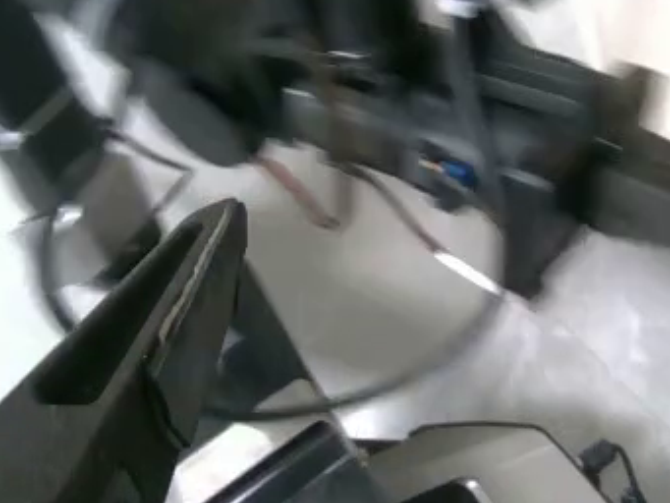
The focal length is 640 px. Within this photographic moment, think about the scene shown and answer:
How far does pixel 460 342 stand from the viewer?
108.0 centimetres

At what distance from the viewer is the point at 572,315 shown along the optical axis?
0.98 metres

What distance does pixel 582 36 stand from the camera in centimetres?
68.0

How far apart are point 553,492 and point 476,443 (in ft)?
0.34

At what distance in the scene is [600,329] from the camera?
3.091 feet

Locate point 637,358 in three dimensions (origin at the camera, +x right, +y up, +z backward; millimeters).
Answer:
(444, -159, -886)

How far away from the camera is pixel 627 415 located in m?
0.85

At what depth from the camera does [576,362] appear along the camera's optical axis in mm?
938

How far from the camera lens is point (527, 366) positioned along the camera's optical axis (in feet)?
3.23

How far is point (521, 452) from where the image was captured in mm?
652

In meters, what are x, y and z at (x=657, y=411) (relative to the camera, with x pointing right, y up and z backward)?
(0.444, -0.224, -0.831)

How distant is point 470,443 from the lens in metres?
0.69

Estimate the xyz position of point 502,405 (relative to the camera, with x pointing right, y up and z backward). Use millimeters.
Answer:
(260, -240, -973)
